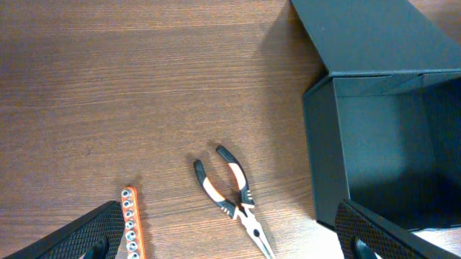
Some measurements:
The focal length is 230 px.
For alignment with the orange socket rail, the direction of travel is left.
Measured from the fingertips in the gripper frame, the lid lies 19.6 cm to the right, 4.5 cm up and 26.6 cm forward.
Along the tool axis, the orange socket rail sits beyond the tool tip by 14.9 cm.
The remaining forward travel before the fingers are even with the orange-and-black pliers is 15.3 cm.
